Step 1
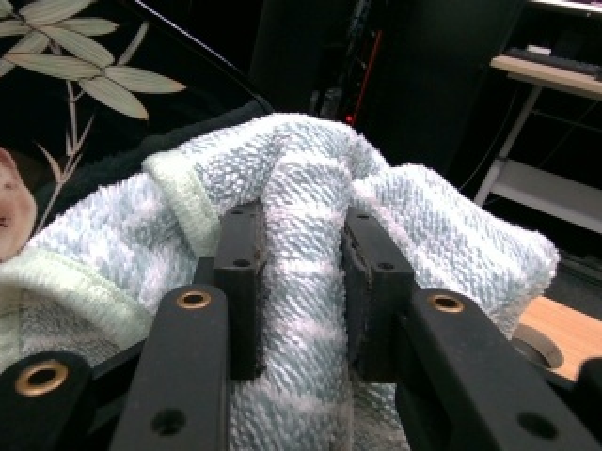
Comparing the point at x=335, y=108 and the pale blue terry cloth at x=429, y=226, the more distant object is the point at x=335, y=108.
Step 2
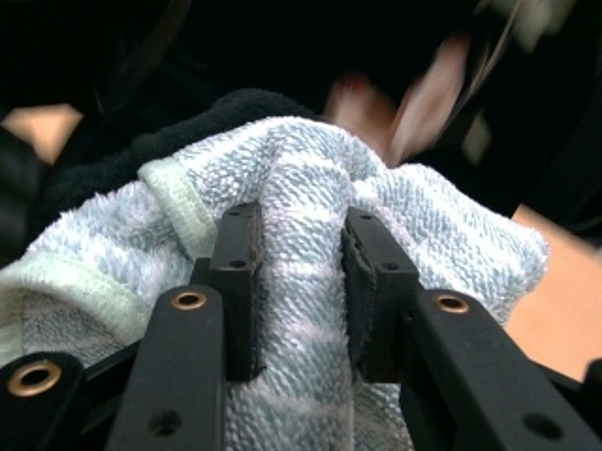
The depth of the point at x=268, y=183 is 98 mm.
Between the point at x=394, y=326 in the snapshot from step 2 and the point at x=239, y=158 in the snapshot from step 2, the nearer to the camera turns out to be the point at x=394, y=326 in the snapshot from step 2.
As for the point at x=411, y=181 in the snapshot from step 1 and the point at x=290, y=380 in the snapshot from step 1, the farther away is the point at x=411, y=181 in the snapshot from step 1.
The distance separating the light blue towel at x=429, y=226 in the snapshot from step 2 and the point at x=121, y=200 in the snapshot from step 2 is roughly 77 mm.
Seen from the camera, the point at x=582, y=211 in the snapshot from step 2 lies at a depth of 1475 mm.
